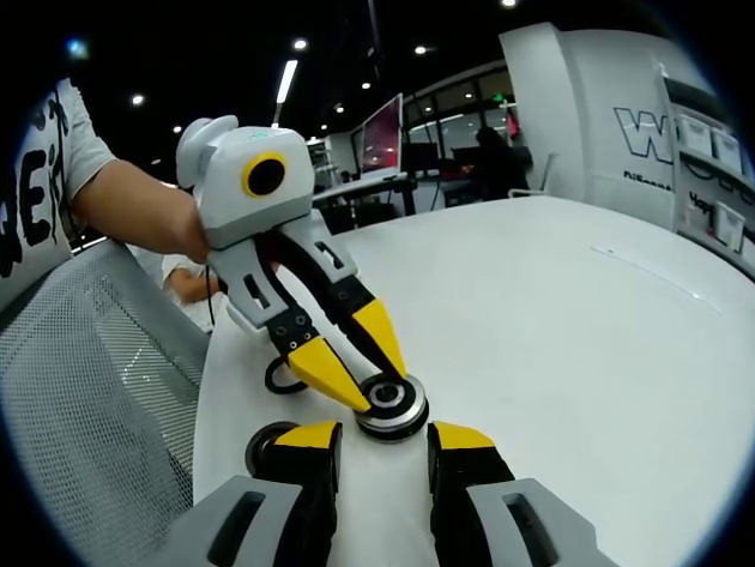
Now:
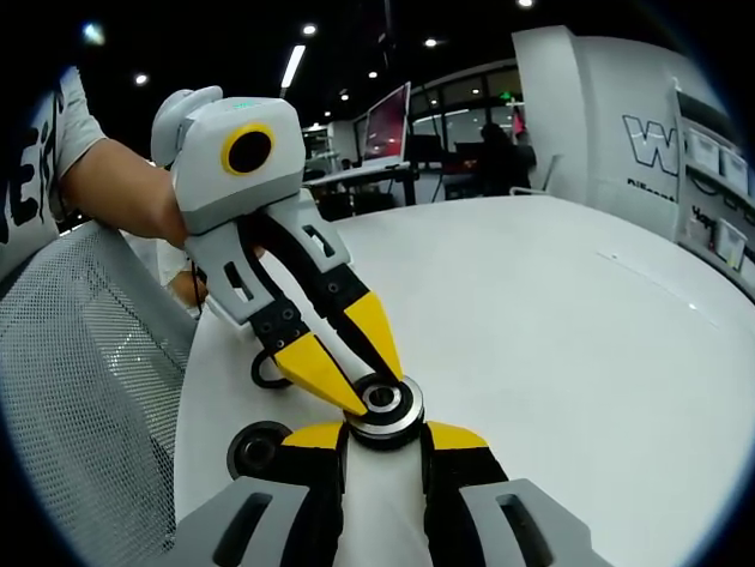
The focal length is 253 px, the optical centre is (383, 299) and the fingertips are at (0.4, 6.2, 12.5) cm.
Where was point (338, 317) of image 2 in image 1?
[347, 322]
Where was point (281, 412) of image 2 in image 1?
[295, 413]
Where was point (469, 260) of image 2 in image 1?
[468, 264]
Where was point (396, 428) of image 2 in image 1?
[399, 421]
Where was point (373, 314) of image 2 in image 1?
[379, 319]
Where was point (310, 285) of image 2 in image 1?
[322, 295]
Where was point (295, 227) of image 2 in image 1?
[308, 243]
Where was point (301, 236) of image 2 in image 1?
[313, 251]
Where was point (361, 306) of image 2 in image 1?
[368, 311]
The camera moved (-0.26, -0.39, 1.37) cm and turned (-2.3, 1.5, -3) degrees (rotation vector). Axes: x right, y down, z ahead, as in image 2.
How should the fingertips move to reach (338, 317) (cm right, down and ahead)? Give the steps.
In image 1: (347, 322)
Lens distortion: small
Without the rotation = (347, 322) rotated by (2.3, -1.5, 3) degrees = (339, 310)
Parallax in y = 310 - 317 = -7 px, too small to triangulate
Estimated depth ≈ 13.3 cm
Right of the camera = (x - centre x) · depth / focal length = (338 - 383) · 13.3 / 253 = -2.4 cm
Down from the camera = (y - centre y) · depth / focal length = (317 - 299) · 13.3 / 253 = 0.9 cm
Offset = (right, down, depth) - fingertips = (-2.4, 0.9, 13.3) - (0.4, 6.2, 12.5) = (-2.8, -5.3, 0.8) cm
Between the fingers? no
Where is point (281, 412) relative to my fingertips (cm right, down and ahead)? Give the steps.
In image 1: (295, 413)
Lens distortion: too large to triangulate
Estimated depth ≈ 13.9 cm
Right of the camera ≈ -6.5 cm
Down from the camera ≈ 7.2 cm
Offset = (right, down, depth) - fingertips = (-6.5, 7.2, 13.9) - (0.4, 6.2, 12.5) = (-6.9, 1.0, 1.4) cm
Between the fingers? no
